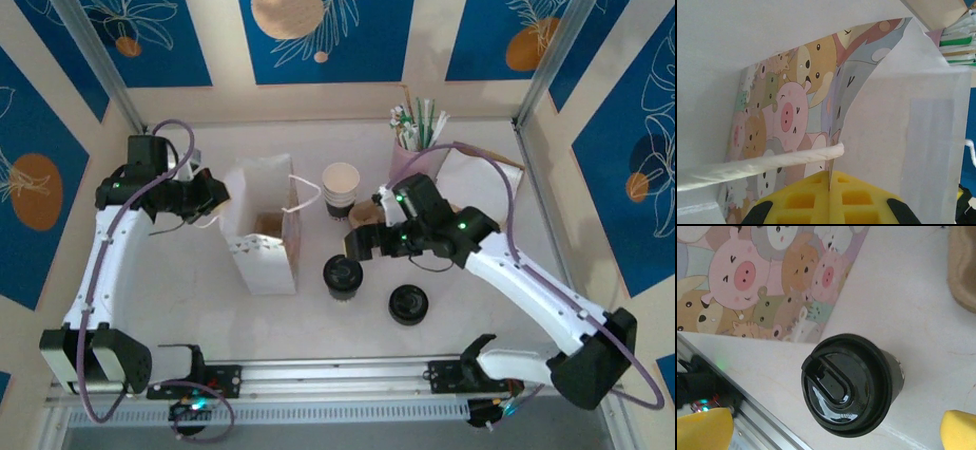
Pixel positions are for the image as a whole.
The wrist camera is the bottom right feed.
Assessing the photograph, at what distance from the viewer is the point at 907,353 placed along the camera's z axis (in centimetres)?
26.9

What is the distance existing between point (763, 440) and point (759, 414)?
0.05 m

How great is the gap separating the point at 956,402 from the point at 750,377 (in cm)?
34.7

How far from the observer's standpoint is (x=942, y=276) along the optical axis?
25.4 cm

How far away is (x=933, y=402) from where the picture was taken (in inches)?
9.79

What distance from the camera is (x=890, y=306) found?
0.935 feet

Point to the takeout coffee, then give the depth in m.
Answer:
[848,383], 0.173 m

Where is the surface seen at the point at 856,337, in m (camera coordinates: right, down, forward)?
(0.026, -0.001, 0.190)

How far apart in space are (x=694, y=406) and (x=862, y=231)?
0.45 meters

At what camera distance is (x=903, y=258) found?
0.920 ft

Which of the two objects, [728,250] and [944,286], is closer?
[728,250]

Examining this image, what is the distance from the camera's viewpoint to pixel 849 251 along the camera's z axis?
30.0cm

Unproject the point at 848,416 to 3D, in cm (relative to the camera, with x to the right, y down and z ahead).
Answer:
(1.8, 6.4, 17.5)

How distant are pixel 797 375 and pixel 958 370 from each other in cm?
23.4

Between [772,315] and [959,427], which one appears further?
[772,315]

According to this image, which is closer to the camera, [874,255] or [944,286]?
[944,286]

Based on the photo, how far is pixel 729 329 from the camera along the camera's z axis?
0.693ft

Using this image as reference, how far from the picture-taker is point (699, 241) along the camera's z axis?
16.2cm
